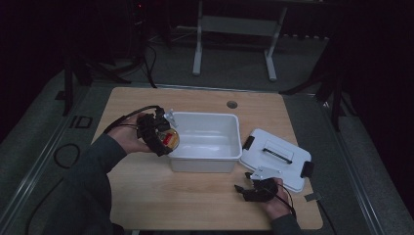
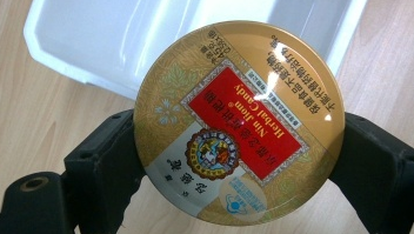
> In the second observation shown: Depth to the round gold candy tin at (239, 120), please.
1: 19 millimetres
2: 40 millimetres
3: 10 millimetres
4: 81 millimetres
4
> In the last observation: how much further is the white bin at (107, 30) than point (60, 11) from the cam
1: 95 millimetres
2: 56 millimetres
2
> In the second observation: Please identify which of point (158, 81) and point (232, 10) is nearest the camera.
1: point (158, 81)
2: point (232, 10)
1
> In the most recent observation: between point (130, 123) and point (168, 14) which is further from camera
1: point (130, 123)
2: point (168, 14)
2
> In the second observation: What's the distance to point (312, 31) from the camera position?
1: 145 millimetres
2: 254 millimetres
2
